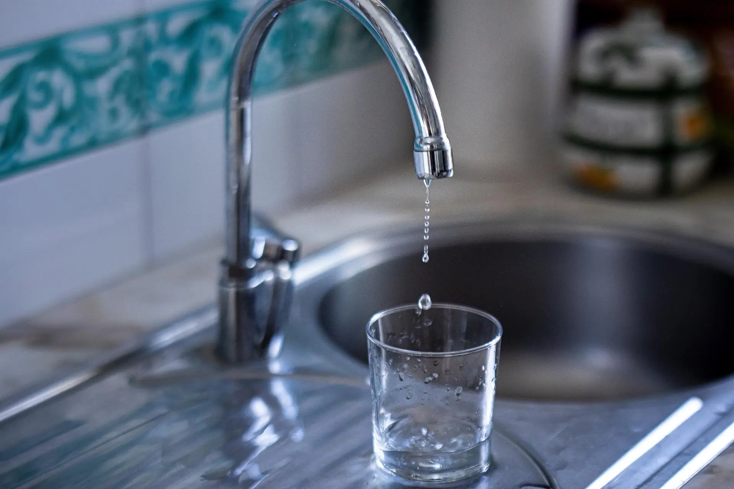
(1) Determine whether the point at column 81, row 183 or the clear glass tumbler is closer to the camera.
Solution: The clear glass tumbler, by the look of it.
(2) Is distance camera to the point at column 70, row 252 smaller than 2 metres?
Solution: yes
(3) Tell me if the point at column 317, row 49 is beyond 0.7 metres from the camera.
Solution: yes
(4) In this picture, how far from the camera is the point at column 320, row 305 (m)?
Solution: Looks like 1.016 metres.
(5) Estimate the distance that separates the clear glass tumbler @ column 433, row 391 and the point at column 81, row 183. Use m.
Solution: That's roughly 0.305 metres.
